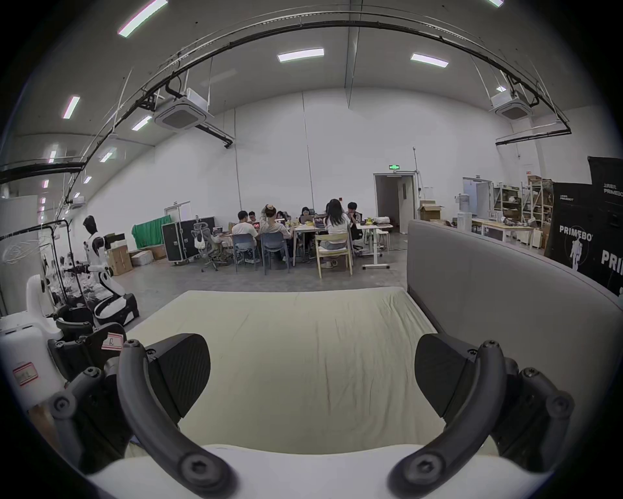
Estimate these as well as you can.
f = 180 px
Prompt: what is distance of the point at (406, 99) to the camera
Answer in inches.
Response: 181.9

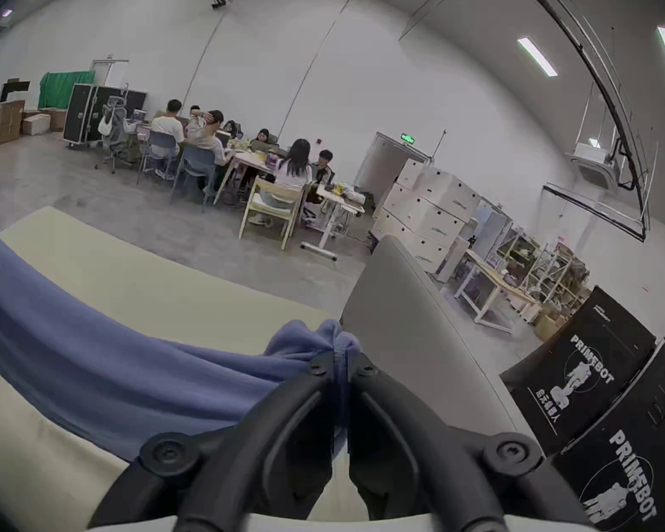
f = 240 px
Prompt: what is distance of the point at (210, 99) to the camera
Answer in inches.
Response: 164.5

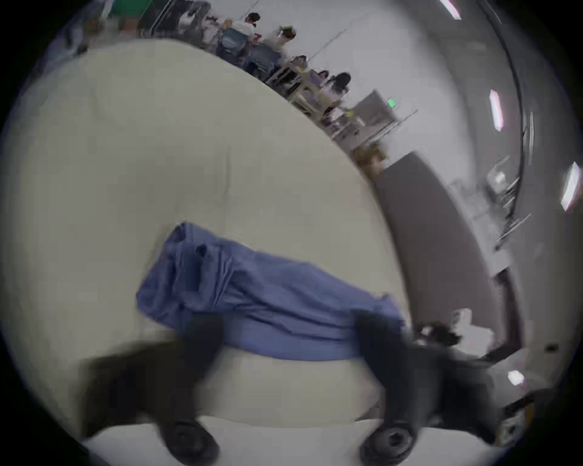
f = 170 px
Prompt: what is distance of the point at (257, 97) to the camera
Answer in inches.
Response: 22.1

